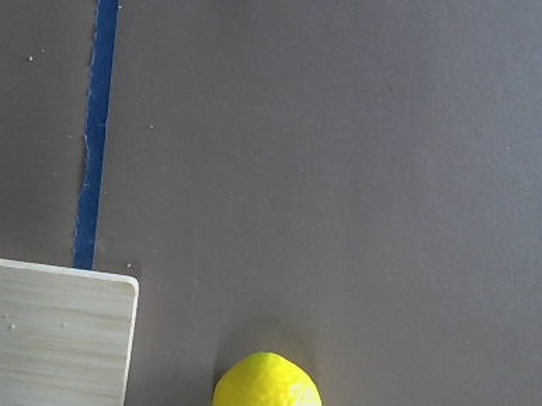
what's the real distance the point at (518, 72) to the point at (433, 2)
The 3D distance between the point at (518, 72) and the point at (433, 2) comes to 5.6 cm.

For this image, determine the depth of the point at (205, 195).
Relative to the camera, the point at (205, 195) sits at a depth of 32.1 cm.

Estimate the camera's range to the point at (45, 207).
The scene depth at the point at (45, 207) is 31.1 cm.

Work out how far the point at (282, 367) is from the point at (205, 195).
As the crow flies, the point at (282, 367) to the point at (205, 195) is 9.0 cm.

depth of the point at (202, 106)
The distance from the camera to the point at (202, 106) comes out to 31.9 cm.

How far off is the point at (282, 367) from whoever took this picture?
In camera coordinates, the point at (282, 367) has a depth of 30.3 cm.

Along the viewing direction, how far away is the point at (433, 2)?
In this image, the depth of the point at (433, 2) is roughly 33.2 cm.

